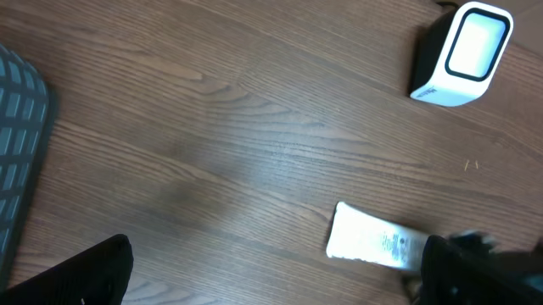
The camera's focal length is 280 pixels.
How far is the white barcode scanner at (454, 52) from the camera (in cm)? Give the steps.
Real span ≈ 10.4 cm
Opposite edges: (423, 39), (494, 69)
Span in the image = √((494 − 423)² + (69 − 39)²) = 77 px
Depth = focal length × real span ÷ span in the image = 280 × 10.4 ÷ 77 = 37.8 cm
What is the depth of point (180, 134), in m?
0.371
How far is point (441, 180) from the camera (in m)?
0.437
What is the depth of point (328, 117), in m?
0.407
